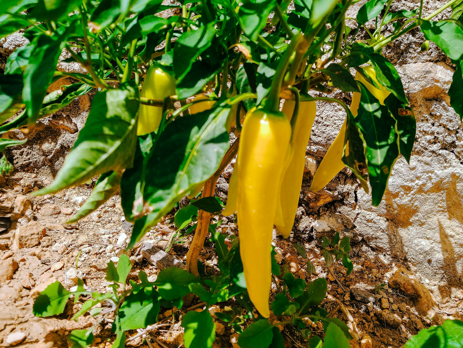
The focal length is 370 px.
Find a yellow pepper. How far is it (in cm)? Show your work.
Location: (260, 197)
Edges: (260, 313), (265, 110)
Span in the image = sqrt((265 - 260)^2 + (313 - 110)^2) = 203 px
Physical span: about 14.5 cm
Distance from the camera = focal length * physical span / span in the image = 370 * 14.5 / 203 = 26.4 cm
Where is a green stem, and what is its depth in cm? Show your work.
Location: (282, 73)
Edges: (270, 108), (298, 32)
Span in the image = sqrt((298 - 270)^2 + (108 - 32)^2) = 81 px
Physical span: about 5.4 cm
Distance from the camera = focal length * physical span / span in the image = 370 * 5.4 / 81 = 24.7 cm
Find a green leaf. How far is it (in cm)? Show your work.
Location: (182, 162)
Edges: (128, 246), (220, 106)
Span in the image = sqrt((220 - 128)^2 + (246 - 106)^2) = 168 px
Physical span: about 11.2 cm
Distance from the camera = focal length * physical span / span in the image = 370 * 11.2 / 168 = 24.7 cm
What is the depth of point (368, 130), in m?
0.304
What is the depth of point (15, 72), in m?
0.289
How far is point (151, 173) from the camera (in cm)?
24.0
